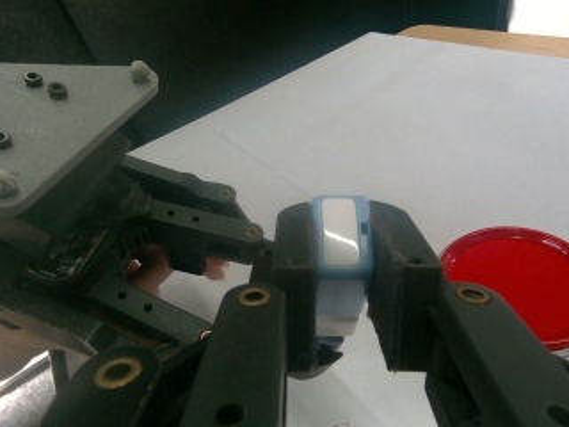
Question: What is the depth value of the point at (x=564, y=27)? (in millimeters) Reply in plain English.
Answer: In camera coordinates, the point at (x=564, y=27) has a depth of 1368 millimeters.

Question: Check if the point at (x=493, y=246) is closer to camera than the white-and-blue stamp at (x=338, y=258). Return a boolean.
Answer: False

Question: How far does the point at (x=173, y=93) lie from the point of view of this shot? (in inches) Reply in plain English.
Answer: The distance between the lens and the point at (x=173, y=93) is 44.7 inches.

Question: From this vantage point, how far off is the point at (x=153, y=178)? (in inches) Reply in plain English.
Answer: The distance from the camera to the point at (x=153, y=178) is 6.3 inches.

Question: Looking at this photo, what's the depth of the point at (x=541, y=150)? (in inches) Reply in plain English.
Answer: Relative to the camera, the point at (x=541, y=150) sits at a depth of 10.8 inches.

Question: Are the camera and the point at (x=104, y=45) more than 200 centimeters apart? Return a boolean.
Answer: False

